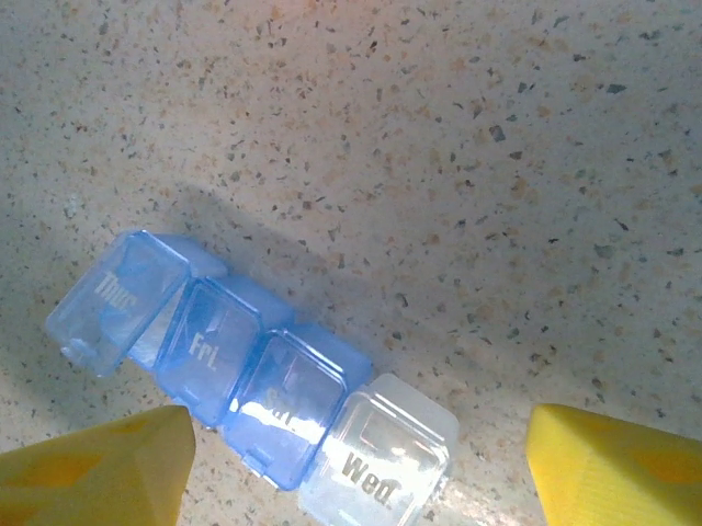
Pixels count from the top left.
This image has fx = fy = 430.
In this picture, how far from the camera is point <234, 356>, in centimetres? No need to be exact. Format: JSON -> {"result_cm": 12}
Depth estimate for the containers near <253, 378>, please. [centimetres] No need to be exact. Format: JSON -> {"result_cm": 12}
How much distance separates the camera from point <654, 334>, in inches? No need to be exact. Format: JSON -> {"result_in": 4}
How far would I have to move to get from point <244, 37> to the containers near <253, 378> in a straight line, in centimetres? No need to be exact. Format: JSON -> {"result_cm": 11}
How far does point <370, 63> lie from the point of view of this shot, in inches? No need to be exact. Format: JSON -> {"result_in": 5}
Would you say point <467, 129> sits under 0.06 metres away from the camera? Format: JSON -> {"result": false}
